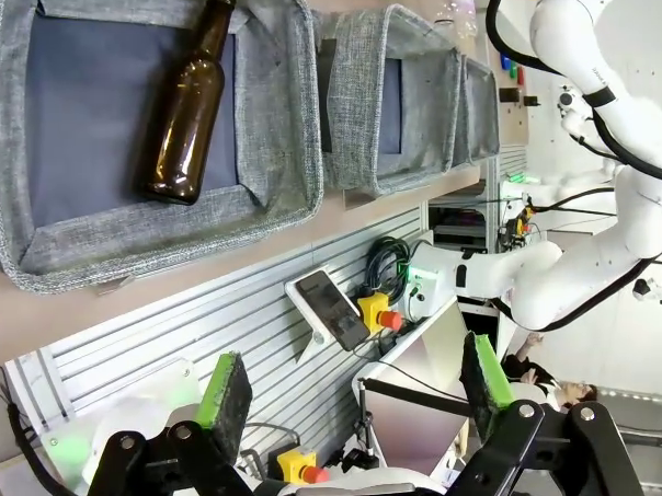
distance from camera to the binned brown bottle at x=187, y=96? 0.280 metres
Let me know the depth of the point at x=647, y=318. 2.516 metres
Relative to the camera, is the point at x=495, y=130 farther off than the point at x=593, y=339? no
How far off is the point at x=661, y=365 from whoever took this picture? 2.478 metres
